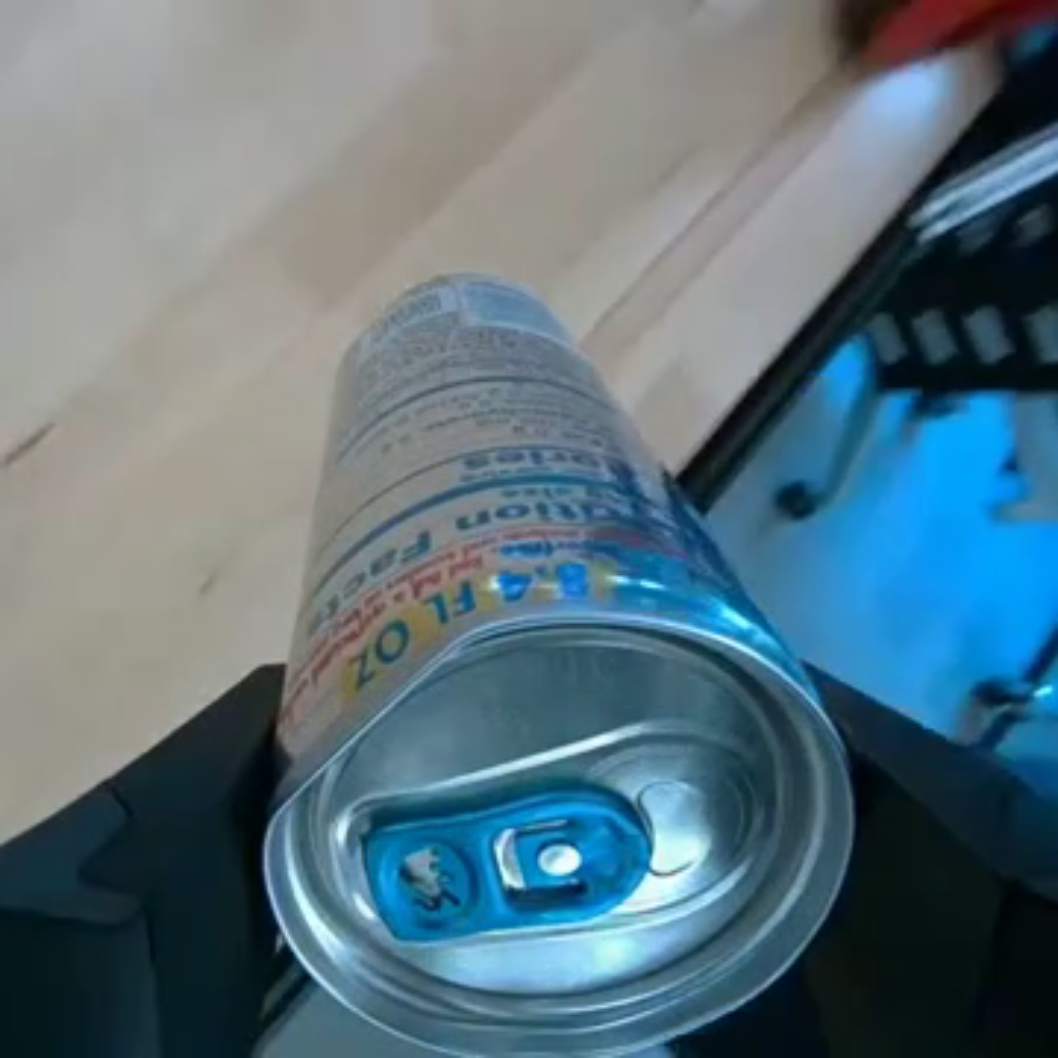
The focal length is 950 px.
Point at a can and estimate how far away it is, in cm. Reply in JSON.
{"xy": [559, 841], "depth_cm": 8.2}
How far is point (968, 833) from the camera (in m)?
0.07
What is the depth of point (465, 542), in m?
0.09
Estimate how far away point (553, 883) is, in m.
0.08
